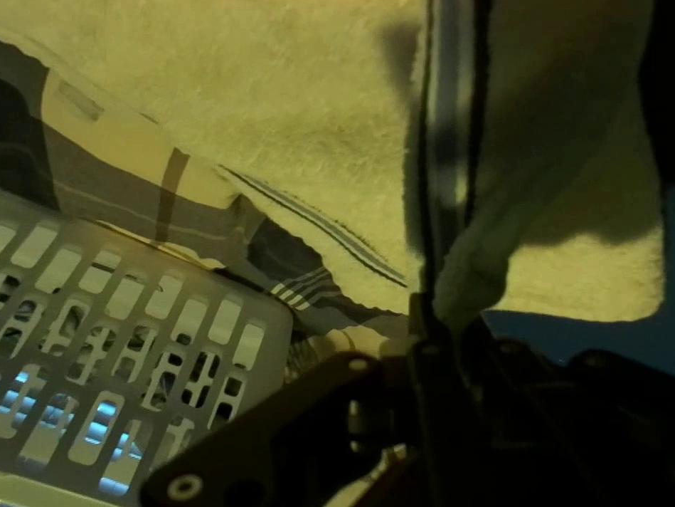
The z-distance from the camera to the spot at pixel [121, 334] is 19.0 inches.
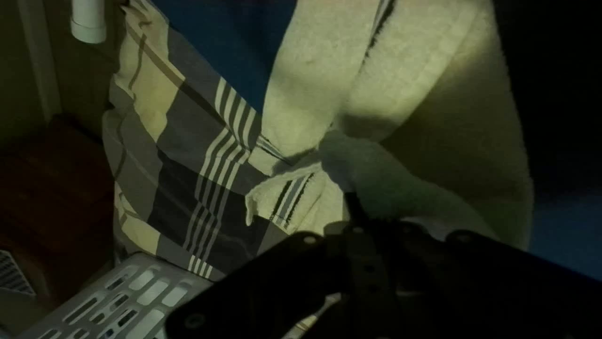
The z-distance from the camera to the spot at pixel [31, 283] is 55.5 inches.
